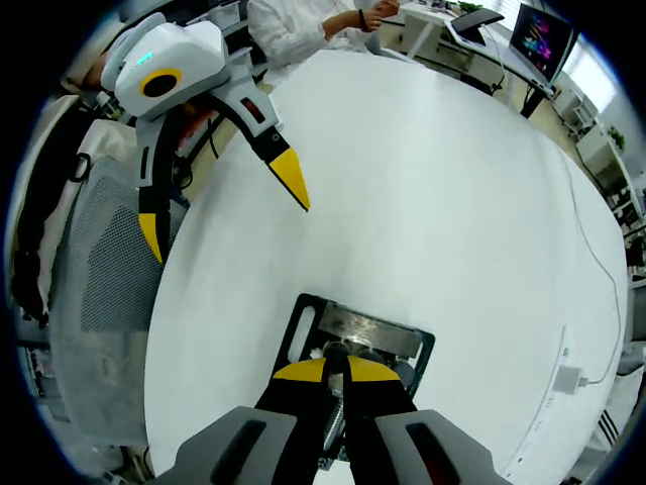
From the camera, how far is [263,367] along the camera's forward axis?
0.601 ft

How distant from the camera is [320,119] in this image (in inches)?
9.89

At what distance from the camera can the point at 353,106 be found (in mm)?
256

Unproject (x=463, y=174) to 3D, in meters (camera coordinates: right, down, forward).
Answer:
(0.169, -0.107, 0.224)

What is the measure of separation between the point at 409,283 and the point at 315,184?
0.144 metres

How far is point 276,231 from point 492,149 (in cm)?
34.2

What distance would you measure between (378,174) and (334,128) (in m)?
0.092

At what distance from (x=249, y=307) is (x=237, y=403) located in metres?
0.111

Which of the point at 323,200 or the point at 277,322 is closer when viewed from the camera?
the point at 277,322

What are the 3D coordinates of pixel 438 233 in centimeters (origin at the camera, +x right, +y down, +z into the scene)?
(11.2, -2.5, 20.7)

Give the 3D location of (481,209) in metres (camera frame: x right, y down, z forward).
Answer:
(0.183, -0.059, 0.212)

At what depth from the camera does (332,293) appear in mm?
198

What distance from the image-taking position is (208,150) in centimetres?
111.8

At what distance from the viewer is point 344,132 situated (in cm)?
24.3

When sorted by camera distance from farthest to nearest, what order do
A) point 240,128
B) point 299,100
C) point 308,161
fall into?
point 299,100
point 308,161
point 240,128

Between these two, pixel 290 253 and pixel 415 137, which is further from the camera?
pixel 415 137

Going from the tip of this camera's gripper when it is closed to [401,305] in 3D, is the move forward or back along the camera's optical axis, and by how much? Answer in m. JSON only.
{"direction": "forward", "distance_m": 0.067}

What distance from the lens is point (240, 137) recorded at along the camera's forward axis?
25.2cm

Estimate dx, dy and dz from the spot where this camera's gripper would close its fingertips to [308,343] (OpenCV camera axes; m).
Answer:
(-0.026, 0.016, 0.059)

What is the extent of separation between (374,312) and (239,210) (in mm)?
181

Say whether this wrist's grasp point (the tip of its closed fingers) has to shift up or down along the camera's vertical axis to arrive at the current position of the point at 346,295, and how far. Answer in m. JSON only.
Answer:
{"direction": "up", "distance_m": 0.026}

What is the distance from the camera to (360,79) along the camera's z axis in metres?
0.278

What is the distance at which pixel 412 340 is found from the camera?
14.5 centimetres

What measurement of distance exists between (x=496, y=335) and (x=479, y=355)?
3.0 cm

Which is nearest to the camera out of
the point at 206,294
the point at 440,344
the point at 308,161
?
the point at 440,344

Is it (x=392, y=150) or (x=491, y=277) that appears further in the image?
(x=392, y=150)

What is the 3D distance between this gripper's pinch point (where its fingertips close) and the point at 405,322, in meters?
0.091
